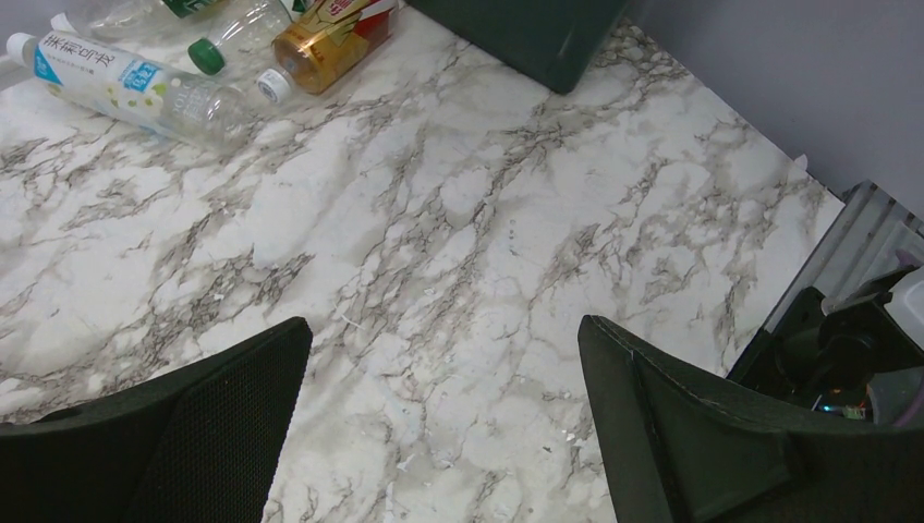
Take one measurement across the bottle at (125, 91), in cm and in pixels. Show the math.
Physical size ≈ 6.0 cm
Edges: (117, 118), (137, 56)
Apparent size = sqrt((137 - 117)^2 + (118 - 56)^2) = 65 px
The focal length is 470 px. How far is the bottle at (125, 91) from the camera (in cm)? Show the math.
Distance = focal length * physical size / apparent size = 470 * 6.0 / 65 = 43.4 cm
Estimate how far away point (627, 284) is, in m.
0.512
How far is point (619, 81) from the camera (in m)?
0.622
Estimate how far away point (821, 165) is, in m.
0.655
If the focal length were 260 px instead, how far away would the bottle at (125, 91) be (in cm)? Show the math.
Distance = focal length * physical size / apparent size = 260 * 6.0 / 65 = 24.0 cm
